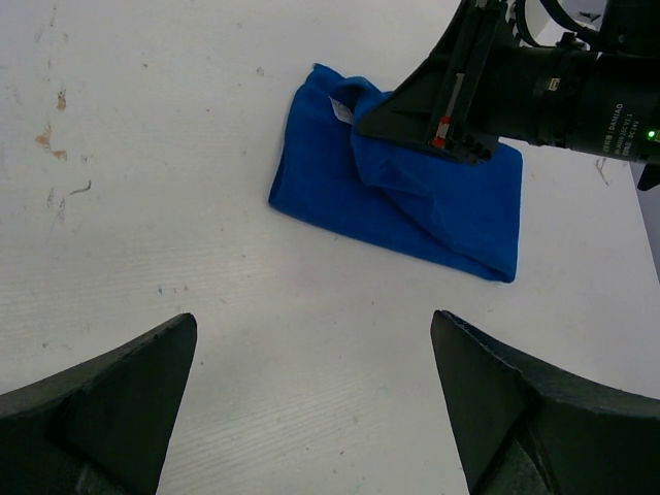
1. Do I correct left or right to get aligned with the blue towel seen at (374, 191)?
Right.
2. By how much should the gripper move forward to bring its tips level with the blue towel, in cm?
22.3 cm.
